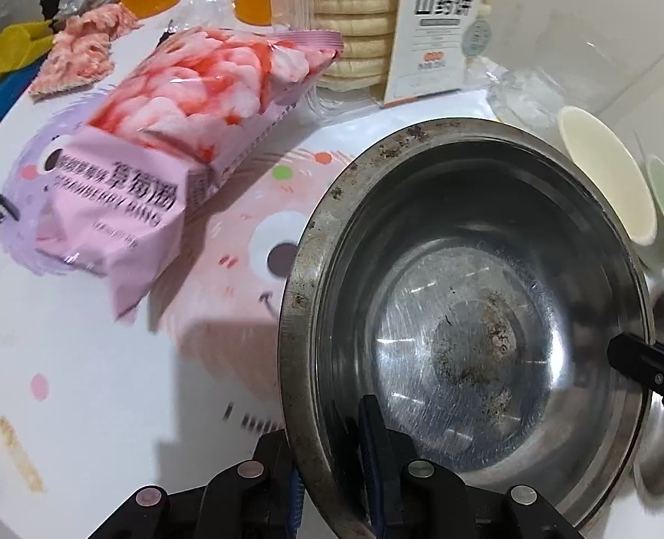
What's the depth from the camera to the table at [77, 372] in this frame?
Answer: 14.5 centimetres.
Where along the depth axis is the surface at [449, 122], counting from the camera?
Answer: 11.1 centimetres.
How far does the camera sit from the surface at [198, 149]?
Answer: 12.8 centimetres.
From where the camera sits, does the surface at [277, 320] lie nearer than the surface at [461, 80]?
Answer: Yes.
